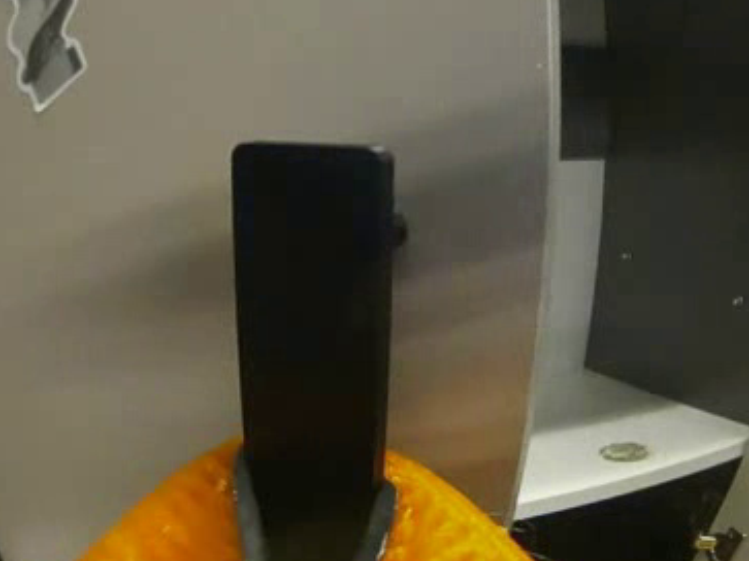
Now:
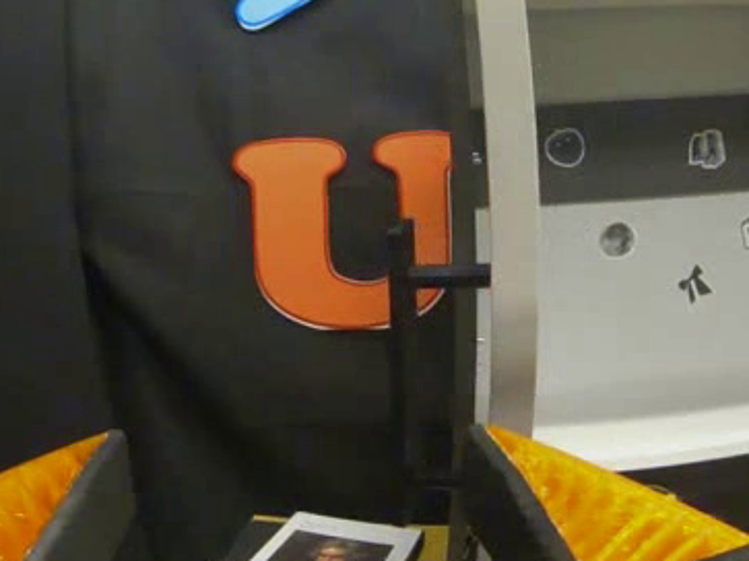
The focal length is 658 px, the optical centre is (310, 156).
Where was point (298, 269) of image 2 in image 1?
out of view
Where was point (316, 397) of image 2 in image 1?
out of view
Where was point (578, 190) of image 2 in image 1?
hidden
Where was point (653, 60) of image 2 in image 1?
out of view
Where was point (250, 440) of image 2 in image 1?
out of view
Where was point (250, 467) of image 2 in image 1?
out of view
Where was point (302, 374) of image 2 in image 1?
out of view
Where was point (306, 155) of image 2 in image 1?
out of view
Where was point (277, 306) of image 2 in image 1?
out of view
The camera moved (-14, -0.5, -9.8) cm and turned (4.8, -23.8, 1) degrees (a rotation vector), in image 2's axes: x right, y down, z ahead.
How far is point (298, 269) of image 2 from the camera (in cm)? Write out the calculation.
Match in image 1: out of view, so can't triangulate
Depth ≈ 81.9 cm
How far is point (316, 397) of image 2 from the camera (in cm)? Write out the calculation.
Match in image 1: out of view, so can't triangulate
Depth ≈ 81.3 cm
